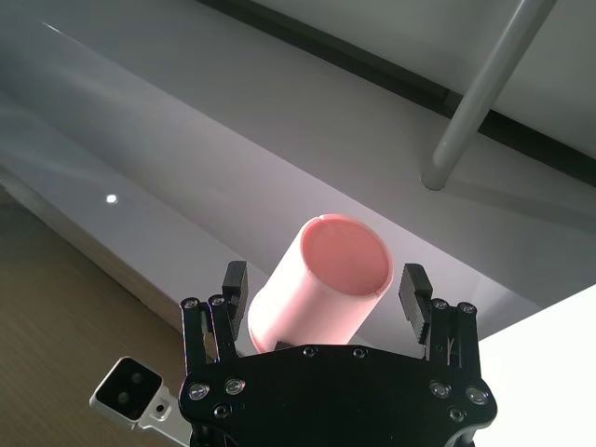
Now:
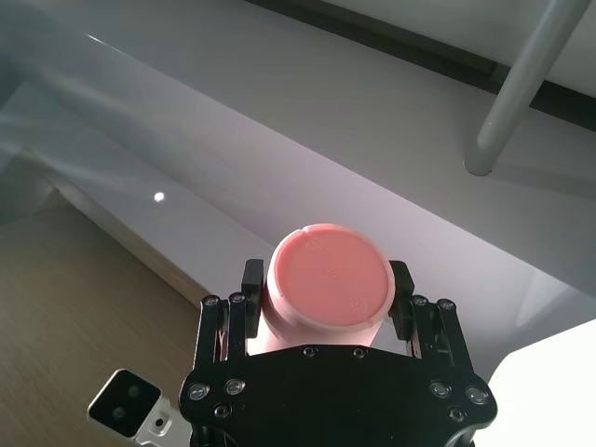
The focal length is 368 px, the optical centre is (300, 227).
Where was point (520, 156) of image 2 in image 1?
[468, 175]
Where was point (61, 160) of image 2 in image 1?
[8, 155]
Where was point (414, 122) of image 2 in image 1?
[377, 138]
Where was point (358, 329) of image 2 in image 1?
[362, 297]
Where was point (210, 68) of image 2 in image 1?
[182, 72]
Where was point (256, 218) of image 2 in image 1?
[219, 223]
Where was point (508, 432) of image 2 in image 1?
hidden
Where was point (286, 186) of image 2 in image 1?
[253, 192]
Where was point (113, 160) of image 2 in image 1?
[67, 158]
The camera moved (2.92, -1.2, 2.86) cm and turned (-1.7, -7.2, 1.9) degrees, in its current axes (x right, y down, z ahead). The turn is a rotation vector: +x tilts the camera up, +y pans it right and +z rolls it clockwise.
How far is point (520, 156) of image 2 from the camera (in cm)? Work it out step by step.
Match in image 1: (468, 175)
Lens distortion: small
Without the rotation = (468, 175) rotated by (1.7, 7.2, -1.9) degrees = (526, 153)
Shift in x = 526 − 520 = 6 px, too small to triangulate
Depth ≈ 68.1 cm
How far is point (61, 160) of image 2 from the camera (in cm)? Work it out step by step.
Match in image 1: (8, 155)
Lens distortion: small
Without the rotation = (8, 155) rotated by (1.7, 7.2, -1.9) degrees = (73, 158)
Shift in x = 73 − 61 = 12 px
Pixels from centre = 73 − 300 = -227 px
Depth = (focal length × move right − pixels from centre × move ahead) ÷ shift = (368 × 2.92 − (-227) × 2.86) ÷ 12 = (1074.56 − (-649.22)) ÷ 12 = 1723.78 ÷ 12 = 143.6 cm
